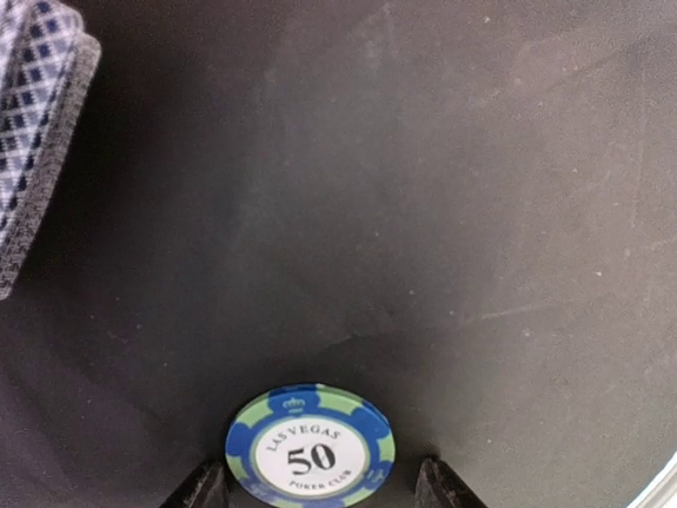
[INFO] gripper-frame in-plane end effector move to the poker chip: Left: 3 millimetres, then up: 16 millimetres
